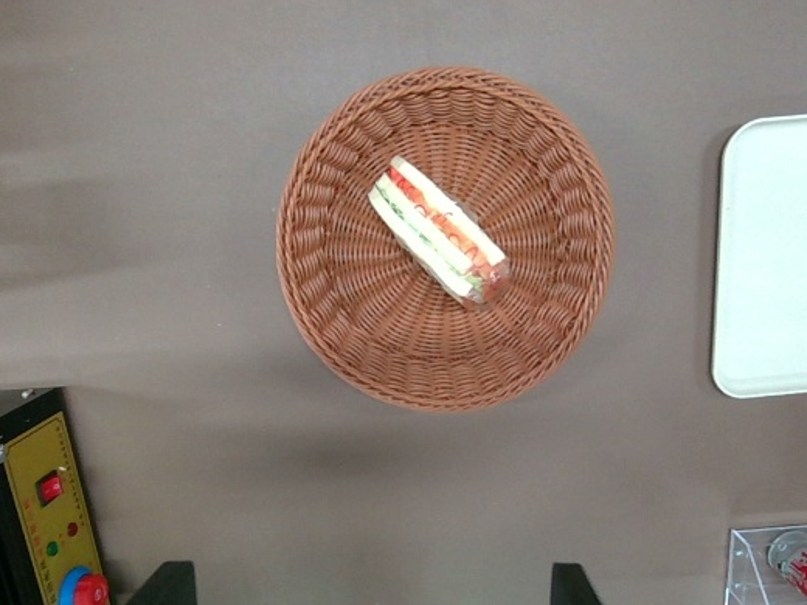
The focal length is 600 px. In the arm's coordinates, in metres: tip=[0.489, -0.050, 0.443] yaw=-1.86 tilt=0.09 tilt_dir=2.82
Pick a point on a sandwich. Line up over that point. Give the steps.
Sandwich: pixel (438, 231)
Spot straight below the gripper: (408, 319)
Error right in the image ~ 0.026 m
Error up in the image ~ 0.084 m
Image right, in the arm's axes = (cos(yaw), sin(yaw)) = (cos(-1.86), sin(-1.86)) = (-0.285, -0.958)
Image up, in the arm's axes = (-sin(yaw), cos(yaw)) = (0.958, -0.285)
Move = error right * image right + error up * image up = 0.026 * (-0.285, -0.958) + 0.084 * (0.958, -0.285) = (0.073, -0.049) m
Goal = tip + move = (0.489, -0.050) + (0.073, -0.049) = (0.562, -0.099) m
Length of the move = sqrt(0.073**2 + (-0.049)**2) = 0.088 m
Lined up before moving (within 0.02 m)? 0.088 >= 0.02, so no
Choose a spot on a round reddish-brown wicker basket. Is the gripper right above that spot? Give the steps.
Round reddish-brown wicker basket: pixel (343, 309)
Spot straight below the gripper: (408, 319)
Error right in the image ~ -0.062 m
Error up in the image ~ 0.011 m
Image right, in the arm's axes = (cos(yaw), sin(yaw)) = (cos(-1.86), sin(-1.86)) = (-0.285, -0.958)
Image up, in the arm's axes = (-sin(yaw), cos(yaw)) = (0.958, -0.285)
Move = error right * image right + error up * image up = -0.062 * (-0.285, -0.958) + 0.011 * (0.958, -0.285) = (0.028, 0.056) m
Goal = tip + move = (0.489, -0.050) + (0.028, 0.056) = (0.517, 0.006) m
Length of the move = sqrt(0.028**2 + 0.056**2) = 0.063 m
Lined up (within 0.02 m)? 0.063 >= 0.02, so no
